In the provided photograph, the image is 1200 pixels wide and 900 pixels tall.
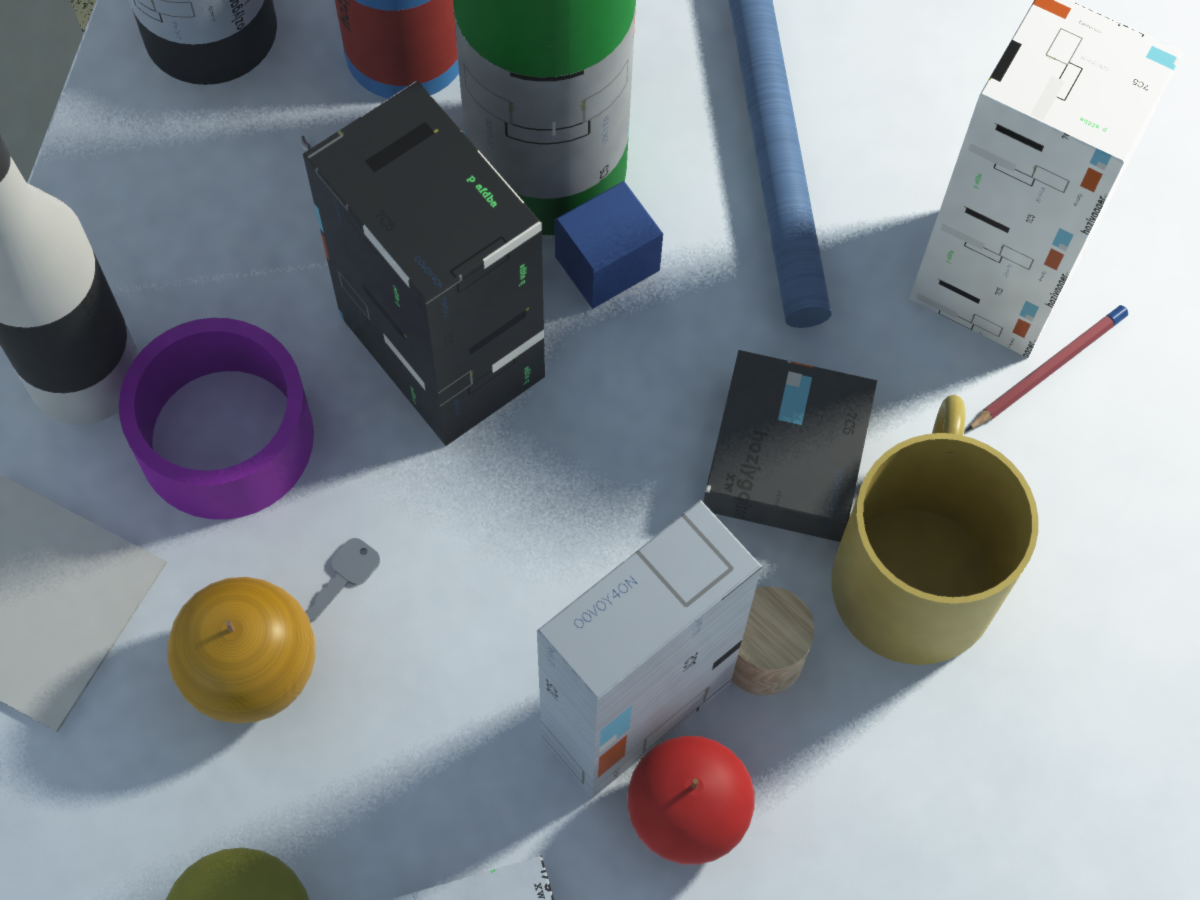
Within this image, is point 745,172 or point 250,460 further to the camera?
point 745,172

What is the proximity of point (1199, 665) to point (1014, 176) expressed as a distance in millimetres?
268

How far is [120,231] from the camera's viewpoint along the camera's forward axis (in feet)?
3.612

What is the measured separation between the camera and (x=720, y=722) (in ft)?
3.284

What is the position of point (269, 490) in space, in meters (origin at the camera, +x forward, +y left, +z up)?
(1.025, 0.167, -0.020)

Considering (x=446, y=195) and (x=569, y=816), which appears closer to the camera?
(x=446, y=195)

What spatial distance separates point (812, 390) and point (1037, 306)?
0.121m

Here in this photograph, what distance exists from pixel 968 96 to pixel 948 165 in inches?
1.85

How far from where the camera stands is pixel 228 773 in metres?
0.987

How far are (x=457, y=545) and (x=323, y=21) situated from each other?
1.075 ft

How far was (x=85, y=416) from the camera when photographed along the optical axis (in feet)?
3.439

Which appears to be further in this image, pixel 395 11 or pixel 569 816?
pixel 395 11

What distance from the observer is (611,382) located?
107.1cm

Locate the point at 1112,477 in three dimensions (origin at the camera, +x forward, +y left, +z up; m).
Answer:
(1.054, -0.266, -0.014)

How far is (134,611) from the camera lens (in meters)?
1.016

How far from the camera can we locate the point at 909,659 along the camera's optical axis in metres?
1.007

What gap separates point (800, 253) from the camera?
107.3cm

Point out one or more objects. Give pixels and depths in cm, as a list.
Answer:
- box (1039, 168): 92.9 cm
- key (346, 572): 102.5 cm
